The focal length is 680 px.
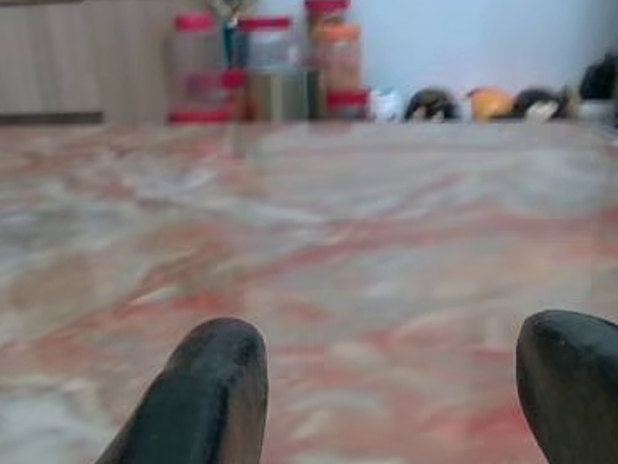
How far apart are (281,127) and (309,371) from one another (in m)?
0.542

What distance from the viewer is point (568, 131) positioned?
0.784 m

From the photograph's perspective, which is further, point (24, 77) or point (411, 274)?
point (24, 77)

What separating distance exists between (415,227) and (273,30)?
102.6cm

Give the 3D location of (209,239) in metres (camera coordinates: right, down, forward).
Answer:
(-0.066, 0.006, 0.456)

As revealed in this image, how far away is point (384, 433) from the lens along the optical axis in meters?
0.243

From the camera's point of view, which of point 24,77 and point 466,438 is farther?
point 24,77

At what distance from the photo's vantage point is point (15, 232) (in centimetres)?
48.8

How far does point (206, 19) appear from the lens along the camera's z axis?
1217 millimetres

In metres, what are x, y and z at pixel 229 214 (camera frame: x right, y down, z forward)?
(-0.059, -0.012, 0.508)

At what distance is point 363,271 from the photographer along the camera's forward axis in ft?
1.283

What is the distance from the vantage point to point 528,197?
521 millimetres

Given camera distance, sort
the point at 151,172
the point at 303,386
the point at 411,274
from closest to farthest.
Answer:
the point at 303,386 < the point at 411,274 < the point at 151,172

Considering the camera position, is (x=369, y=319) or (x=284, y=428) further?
(x=369, y=319)

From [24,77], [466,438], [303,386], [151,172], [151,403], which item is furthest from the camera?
[24,77]

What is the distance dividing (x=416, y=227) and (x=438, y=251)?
0.046 metres

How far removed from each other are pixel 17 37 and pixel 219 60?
381 mm

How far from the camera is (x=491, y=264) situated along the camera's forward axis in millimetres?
394

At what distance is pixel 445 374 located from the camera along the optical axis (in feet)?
0.919

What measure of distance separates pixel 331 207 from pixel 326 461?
298mm

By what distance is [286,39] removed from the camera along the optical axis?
55.46 inches

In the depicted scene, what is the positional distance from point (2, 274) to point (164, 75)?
871mm

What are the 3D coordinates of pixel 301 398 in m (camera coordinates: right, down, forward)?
(-0.003, 0.066, 0.268)
